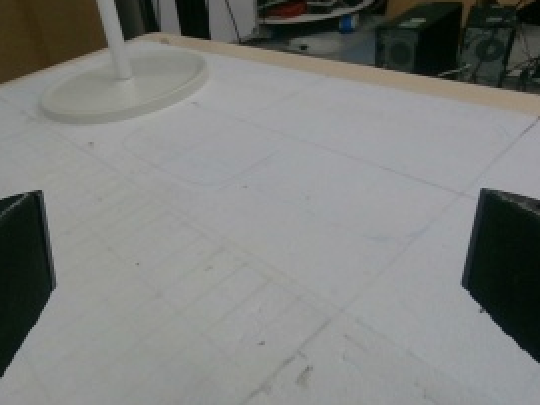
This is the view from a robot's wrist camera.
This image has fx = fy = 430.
Tell me: point (x=22, y=320) or the stand seen at (x=128, y=80), which is nearer the camera?
(A) point (x=22, y=320)
(B) the stand seen at (x=128, y=80)
(A)
How much distance separates the camera from point (x=357, y=194)?
(A) 0.141m
(B) 0.293m
(C) 0.033m
(D) 0.068m
(B)
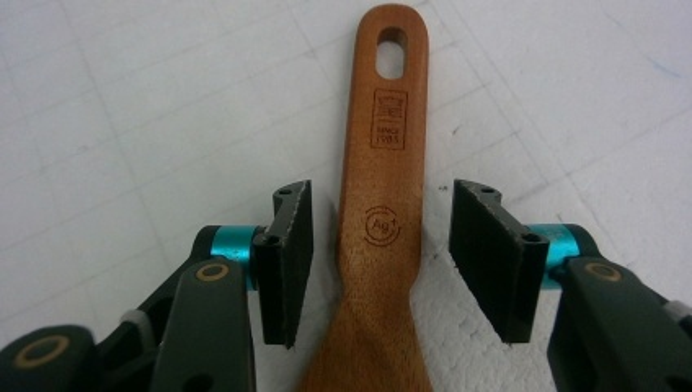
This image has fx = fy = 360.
Tell me: point (x=542, y=72) or point (x=474, y=366), which is nearer the camera?
(A) point (x=474, y=366)
(B) point (x=542, y=72)
(A)
How much distance separates the camera from the wooden spatula seen at (x=384, y=203)?
(A) 0.171m
(B) 0.085m
(B)
